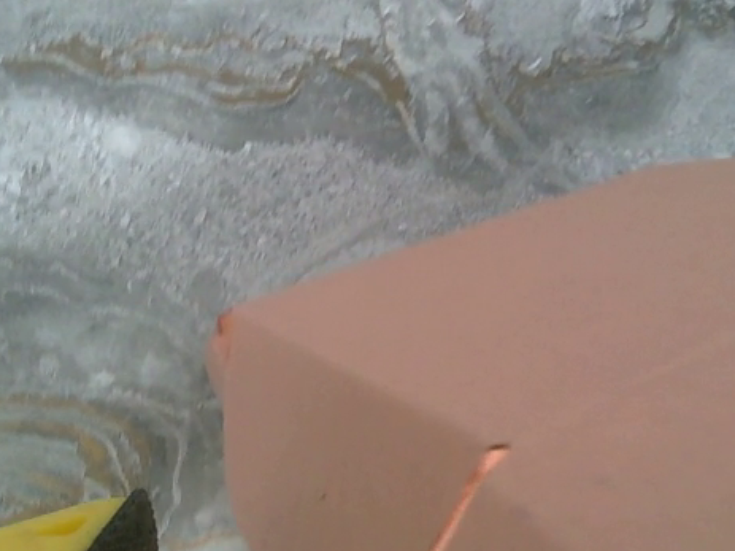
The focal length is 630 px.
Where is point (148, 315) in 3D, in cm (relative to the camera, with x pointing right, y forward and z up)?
(-6.5, 18.0, -1.2)

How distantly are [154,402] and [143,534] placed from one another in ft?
0.303

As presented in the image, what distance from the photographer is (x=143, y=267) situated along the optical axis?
184mm

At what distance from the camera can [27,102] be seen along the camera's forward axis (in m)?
0.188

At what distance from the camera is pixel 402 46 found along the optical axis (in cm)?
23.7

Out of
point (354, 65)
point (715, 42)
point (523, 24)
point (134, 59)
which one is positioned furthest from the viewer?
point (715, 42)

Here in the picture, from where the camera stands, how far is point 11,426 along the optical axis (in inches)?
6.30

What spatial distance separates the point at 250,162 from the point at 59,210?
6.1cm

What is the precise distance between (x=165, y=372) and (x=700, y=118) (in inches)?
9.41

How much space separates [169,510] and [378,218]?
0.113 metres

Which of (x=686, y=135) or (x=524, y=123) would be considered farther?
(x=686, y=135)

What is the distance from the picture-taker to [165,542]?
0.164 metres

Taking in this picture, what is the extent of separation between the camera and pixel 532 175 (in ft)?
0.779

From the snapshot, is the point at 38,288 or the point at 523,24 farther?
the point at 523,24

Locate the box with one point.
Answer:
[551, 443]

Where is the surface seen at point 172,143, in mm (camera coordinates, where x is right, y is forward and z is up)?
(-63, 198, 42)

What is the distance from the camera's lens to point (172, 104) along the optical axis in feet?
0.663

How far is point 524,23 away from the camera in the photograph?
10.19 inches
